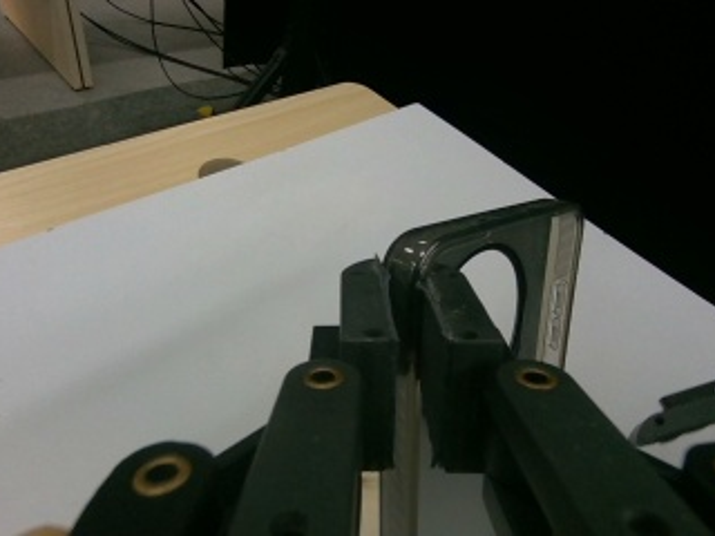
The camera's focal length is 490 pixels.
Out of the spot at (474, 173) and the spot at (231, 369), closest to the camera is the spot at (231, 369).
Looking at the spot at (97, 228) and the spot at (14, 371), what sits nearer the lens is the spot at (14, 371).
Looking through the camera, the spot at (660, 311) is about three hundred ninety-nine millimetres away.
Depth-wise, of the spot at (450, 313) and the spot at (320, 146), the nearer is the spot at (450, 313).
The distance from the spot at (97, 228) to the spot at (474, 173) is three hundred thirty-eight millimetres.
